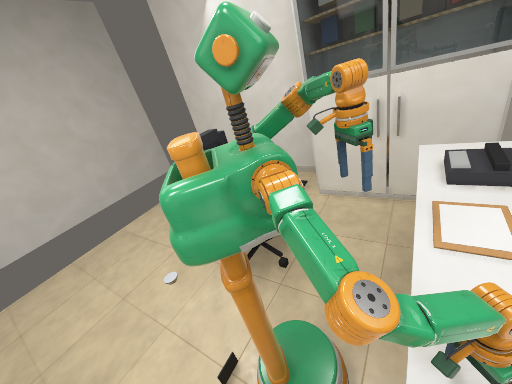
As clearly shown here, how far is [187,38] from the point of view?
9.698 ft

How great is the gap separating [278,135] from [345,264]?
284.3 cm

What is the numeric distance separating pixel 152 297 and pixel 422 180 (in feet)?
6.56

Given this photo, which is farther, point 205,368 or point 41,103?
point 41,103

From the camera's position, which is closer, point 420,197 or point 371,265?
point 420,197

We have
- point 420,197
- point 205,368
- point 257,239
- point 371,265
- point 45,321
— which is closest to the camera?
point 257,239

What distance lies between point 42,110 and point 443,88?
4602 millimetres

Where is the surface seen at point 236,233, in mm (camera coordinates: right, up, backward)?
(-43, -91, -492)

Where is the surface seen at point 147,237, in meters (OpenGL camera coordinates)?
(-1.286, -0.539, -2.660)

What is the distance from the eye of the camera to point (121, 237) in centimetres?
282.5

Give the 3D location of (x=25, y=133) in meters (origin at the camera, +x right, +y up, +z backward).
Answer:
(-3.119, 0.792, -3.037)

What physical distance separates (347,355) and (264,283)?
0.67 metres

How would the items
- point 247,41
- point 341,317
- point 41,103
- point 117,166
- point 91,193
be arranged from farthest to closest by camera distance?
point 117,166
point 91,193
point 41,103
point 247,41
point 341,317

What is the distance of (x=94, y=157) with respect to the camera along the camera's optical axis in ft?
12.16

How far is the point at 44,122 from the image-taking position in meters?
3.19

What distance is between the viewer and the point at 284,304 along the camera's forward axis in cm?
146.9

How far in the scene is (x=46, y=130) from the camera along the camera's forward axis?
3.21 meters

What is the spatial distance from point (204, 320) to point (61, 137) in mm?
3561

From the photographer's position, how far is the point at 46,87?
10.430 feet

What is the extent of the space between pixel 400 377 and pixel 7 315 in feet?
10.42

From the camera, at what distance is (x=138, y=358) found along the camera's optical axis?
140.9 cm

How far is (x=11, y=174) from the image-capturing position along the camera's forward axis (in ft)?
9.70
